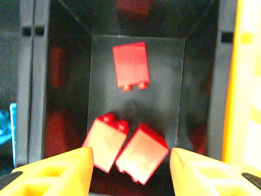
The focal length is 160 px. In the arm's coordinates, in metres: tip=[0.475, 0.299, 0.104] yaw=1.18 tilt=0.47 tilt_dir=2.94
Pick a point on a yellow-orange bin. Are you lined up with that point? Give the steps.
Yellow-orange bin: at (244, 81)
Going straight down, the gripper lands at: (137, 136)
Gap right in the image ~ 0.061 m
Gap up in the image ~ 0.043 m
Image right, in the arm's axes = (cos(yaw), sin(yaw)) = (cos(1.18), sin(1.18)) = (0.381, 0.925)
Image up, in the arm's axes = (-sin(yaw), cos(yaw)) = (-0.925, 0.381)
Move = gap right * image right + gap up * image up = 0.061 * (0.381, 0.925) + 0.043 * (-0.925, 0.381) = (-0.017, 0.073) m
New position = tip + move = (0.475, 0.299) + (-0.017, 0.073) = (0.458, 0.372) m
Length of the move = sqrt((-0.017)**2 + 0.073**2) = 0.075 m
Lined up (within 0.02 m)? 0.075 >= 0.02, so no
